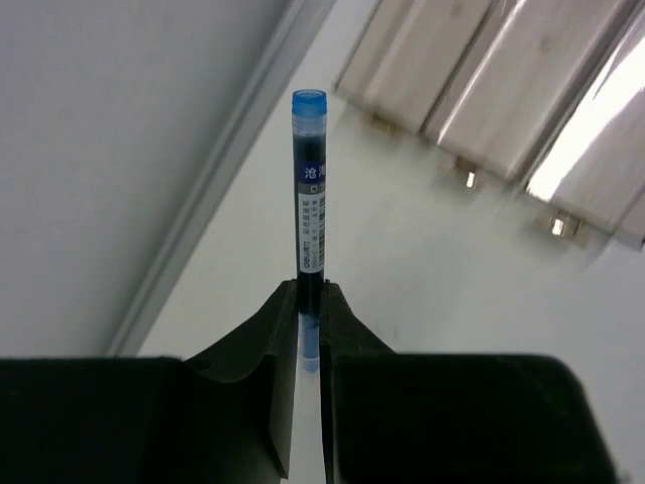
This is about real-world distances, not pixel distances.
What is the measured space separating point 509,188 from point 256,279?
0.851ft

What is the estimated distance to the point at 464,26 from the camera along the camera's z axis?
1.071ft

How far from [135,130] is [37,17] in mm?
127

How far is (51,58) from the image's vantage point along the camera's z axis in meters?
0.291

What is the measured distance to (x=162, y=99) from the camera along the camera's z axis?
0.388 m

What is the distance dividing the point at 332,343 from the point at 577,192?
0.991ft

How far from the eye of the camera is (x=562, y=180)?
0.310 m

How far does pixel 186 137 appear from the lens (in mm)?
444

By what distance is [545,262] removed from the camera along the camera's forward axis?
1.046ft

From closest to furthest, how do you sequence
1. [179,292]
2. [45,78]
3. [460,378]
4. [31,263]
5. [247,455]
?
1. [460,378]
2. [247,455]
3. [45,78]
4. [31,263]
5. [179,292]

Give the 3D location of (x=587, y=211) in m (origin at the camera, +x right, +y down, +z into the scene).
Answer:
(0.208, -0.024, 0.305)

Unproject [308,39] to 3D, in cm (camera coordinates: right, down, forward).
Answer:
(-1.4, -20.1, 39.3)

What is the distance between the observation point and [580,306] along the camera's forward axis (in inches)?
12.24

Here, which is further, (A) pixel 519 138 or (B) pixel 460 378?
(A) pixel 519 138

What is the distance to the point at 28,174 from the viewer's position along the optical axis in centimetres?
33.2

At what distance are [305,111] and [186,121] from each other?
36.2cm

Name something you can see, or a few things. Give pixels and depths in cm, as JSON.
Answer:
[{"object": "thin blue-capped pen", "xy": [310, 192], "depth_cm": 12.1}]

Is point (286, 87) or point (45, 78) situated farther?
point (286, 87)
